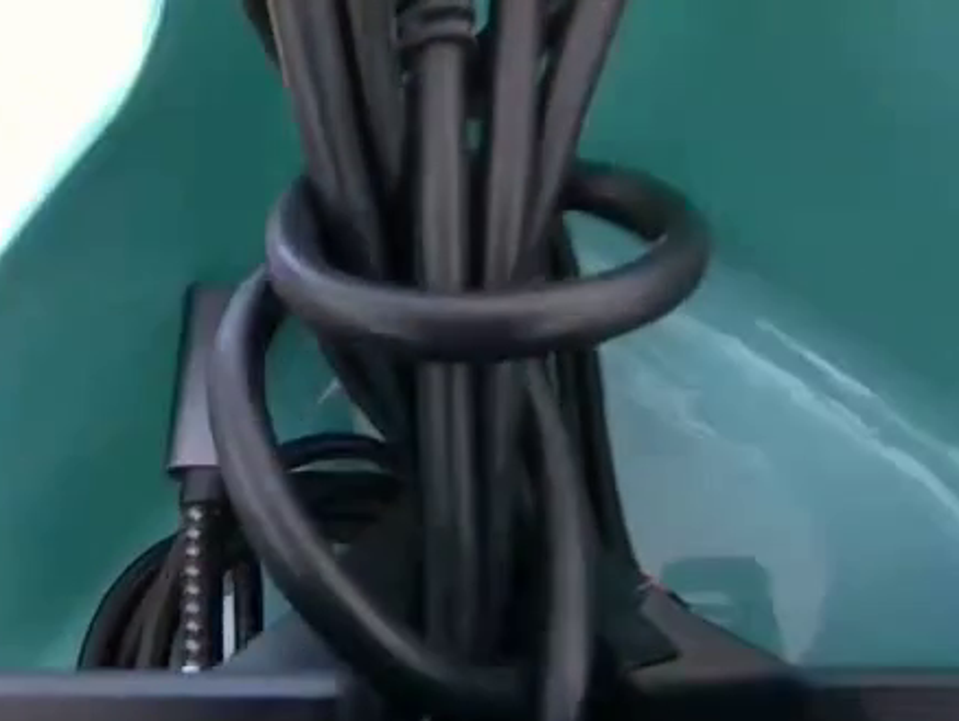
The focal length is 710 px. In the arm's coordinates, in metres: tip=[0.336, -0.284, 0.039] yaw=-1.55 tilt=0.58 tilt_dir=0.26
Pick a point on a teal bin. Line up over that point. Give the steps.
Teal bin: pixel (859, 426)
Going straight down, the gripper lands at: (470, 518)
Error right in the picture ≈ 0.073 m
Error up in the picture ≈ 0.018 m
Picture right, in the arm's axes = (cos(yaw), sin(yaw)) = (cos(-1.55), sin(-1.55)) = (0.021, -1.000)
Picture up, in the arm's axes = (-sin(yaw), cos(yaw)) = (1.000, 0.021)
Move = error right × picture right + error up × picture up = 0.073 × (0.021, -1.000) + 0.018 × (1.000, 0.021) = (0.020, -0.073) m
Goal = tip + move = (0.336, -0.284) + (0.020, -0.073) = (0.356, -0.357) m
Distance to move = √(0.020² + (-0.073)²) = 0.076 m
Lined up before the move (within 0.02 m)? 0.076 ≥ 0.02, so no
